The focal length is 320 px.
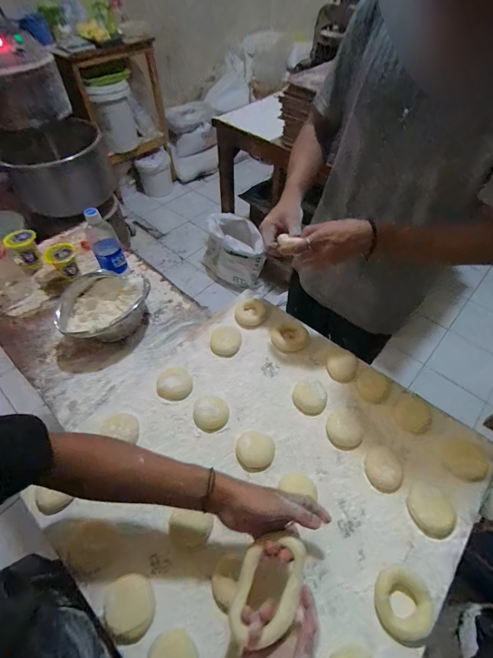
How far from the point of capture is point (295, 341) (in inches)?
26.70

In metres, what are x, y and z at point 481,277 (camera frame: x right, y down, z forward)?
(1.432, -0.314, 1.938)

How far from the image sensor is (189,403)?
0.588 m

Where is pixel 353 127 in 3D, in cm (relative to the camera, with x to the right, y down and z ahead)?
(22.4, -42.0, 66.2)

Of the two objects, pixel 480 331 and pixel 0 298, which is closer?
pixel 0 298

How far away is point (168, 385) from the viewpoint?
24.14 inches

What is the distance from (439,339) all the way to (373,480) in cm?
141.4

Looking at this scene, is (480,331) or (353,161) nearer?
(353,161)

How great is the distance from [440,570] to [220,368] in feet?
1.491

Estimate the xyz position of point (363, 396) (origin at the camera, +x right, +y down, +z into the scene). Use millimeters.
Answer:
(219, 127, 596)

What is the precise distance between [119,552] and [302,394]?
1.241 feet

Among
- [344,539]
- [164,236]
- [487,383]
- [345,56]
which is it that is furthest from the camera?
[164,236]

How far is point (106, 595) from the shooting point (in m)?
0.421

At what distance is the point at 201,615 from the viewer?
415mm

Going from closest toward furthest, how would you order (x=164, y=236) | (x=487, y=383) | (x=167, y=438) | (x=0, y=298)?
(x=167, y=438), (x=0, y=298), (x=487, y=383), (x=164, y=236)

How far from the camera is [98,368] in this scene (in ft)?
2.273

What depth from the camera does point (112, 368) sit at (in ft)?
2.254

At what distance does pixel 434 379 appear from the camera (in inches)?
61.47

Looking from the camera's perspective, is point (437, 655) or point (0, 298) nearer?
point (0, 298)

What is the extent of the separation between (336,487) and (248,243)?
146.8 cm

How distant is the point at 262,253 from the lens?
1725 mm

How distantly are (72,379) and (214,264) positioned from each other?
51.87 inches

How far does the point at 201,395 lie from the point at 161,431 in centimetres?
9.4
